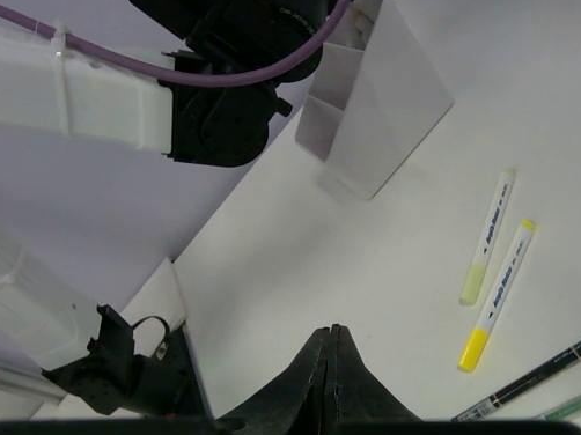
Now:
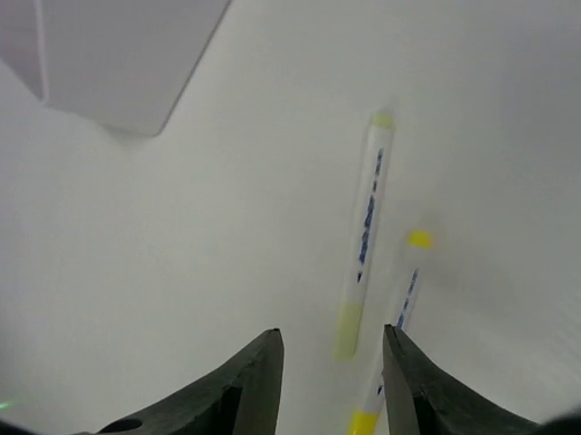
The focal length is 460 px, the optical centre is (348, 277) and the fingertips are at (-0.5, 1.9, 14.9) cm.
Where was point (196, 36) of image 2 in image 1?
[408, 144]
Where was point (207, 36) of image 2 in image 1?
[413, 146]
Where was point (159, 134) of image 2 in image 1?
[371, 199]
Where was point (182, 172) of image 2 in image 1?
[380, 216]
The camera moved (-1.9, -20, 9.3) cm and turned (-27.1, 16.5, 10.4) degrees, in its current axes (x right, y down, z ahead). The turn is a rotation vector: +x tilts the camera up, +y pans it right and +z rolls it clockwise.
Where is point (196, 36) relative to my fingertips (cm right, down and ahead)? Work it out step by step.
In image 1: (408, 144)
Lens distortion: small
Without the rotation = (408, 144) rotated by (27.1, -16.5, -10.4) degrees = (211, -159)
Disparity in y = -159 - 36 = -195 px
Pixels from centre = -159 - 277 = -436 px
Depth = (focal length * move down - pixels from centre * move ahead) / disparity = (460 * (-20) - (-436) * 9.3) / (-195) = (-9200 - (-4054.8)) / (-195) = -5145.2 / (-195) = 26.4 cm
Right of the camera: about -8.9 cm
Down from the camera: about -14.0 cm
Offset = (right, down, depth) - fingertips = (-8.9, -14.0, 26.4) - (-0.5, 1.9, 14.9) = (-8.4, -15.9, 11.5) cm
Would closing now pinch that exact spot? no
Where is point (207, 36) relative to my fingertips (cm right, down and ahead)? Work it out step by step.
In image 1: (413, 146)
Lens distortion: small
Without the rotation = (413, 146) rotated by (27.1, -16.5, -10.4) degrees = (219, -155)
Disparity in y = -155 - 36 = -191 px
Pixels from centre = -155 - 277 = -432 px
Depth = (focal length * move down - pixels from centre * move ahead) / disparity = (460 * (-20) - (-432) * 9.3) / (-191) = (-9200 - (-4017.6)) / (-191) = -5182.4 / (-191) = 27.1 cm
Right of the camera: about -8.4 cm
Down from the camera: about -14.4 cm
Offset = (right, down, depth) - fingertips = (-8.4, -14.4, 27.1) - (-0.5, 1.9, 14.9) = (-7.9, -16.3, 12.2) cm
Would closing now pinch that exact spot? no
